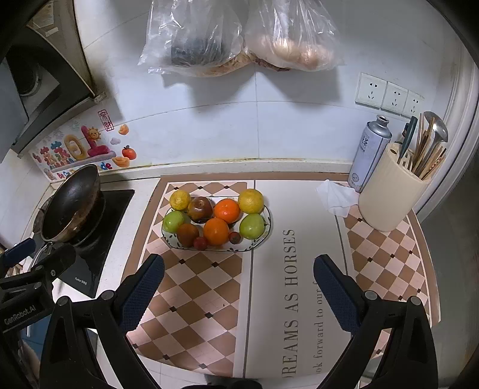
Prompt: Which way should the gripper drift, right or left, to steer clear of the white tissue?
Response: left

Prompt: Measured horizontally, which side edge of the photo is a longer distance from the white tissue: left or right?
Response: left

